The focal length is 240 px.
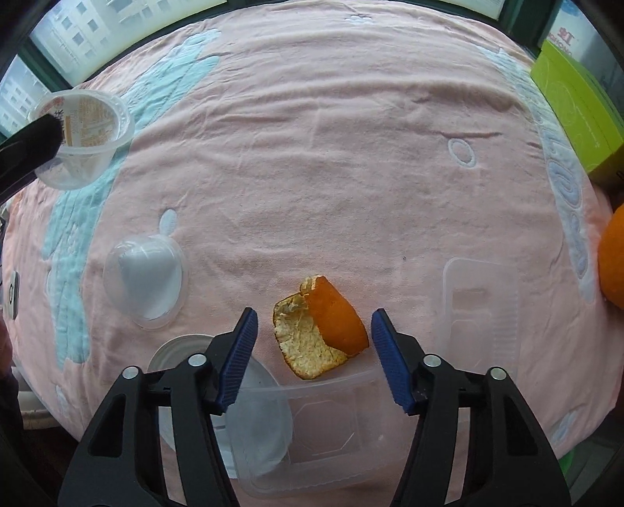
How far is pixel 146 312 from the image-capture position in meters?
0.14

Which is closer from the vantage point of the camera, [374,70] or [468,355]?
[468,355]

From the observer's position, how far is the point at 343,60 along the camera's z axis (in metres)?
0.18

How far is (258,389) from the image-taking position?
4.71 inches

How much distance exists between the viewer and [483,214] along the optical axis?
0.14m

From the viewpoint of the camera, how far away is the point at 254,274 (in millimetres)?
139

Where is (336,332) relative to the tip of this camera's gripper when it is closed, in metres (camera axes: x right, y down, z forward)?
(0.010, 0.002, -0.019)

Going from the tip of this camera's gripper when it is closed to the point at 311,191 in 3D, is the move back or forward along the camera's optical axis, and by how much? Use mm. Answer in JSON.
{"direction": "forward", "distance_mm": 19}

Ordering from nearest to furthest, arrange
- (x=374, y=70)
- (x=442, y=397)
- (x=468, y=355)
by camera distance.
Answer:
(x=442, y=397) → (x=468, y=355) → (x=374, y=70)

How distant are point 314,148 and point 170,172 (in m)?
0.12

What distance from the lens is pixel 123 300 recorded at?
0.445ft

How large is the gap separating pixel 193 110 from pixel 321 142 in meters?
0.14

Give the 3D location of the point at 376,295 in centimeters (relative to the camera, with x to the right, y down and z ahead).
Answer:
(3.5, 2.4, 12.9)

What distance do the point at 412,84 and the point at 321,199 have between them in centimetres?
14.6

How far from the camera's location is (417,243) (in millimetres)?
134

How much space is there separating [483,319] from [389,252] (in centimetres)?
7.6

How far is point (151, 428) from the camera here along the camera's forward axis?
4.7cm

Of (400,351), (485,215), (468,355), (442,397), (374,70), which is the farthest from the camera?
(374,70)

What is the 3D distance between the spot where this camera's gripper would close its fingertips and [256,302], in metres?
0.04

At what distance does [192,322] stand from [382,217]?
0.445ft

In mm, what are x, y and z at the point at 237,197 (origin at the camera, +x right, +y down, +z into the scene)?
(-52, -36, 153)

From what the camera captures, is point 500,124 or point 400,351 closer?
point 400,351

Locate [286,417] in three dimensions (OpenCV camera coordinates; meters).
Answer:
(-0.016, 0.096, 0.115)

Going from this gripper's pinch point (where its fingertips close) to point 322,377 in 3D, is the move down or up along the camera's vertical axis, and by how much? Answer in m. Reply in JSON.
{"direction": "down", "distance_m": 0.033}

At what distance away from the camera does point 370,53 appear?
0.605 ft

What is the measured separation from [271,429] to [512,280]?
0.593 feet

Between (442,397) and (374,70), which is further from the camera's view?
(374,70)
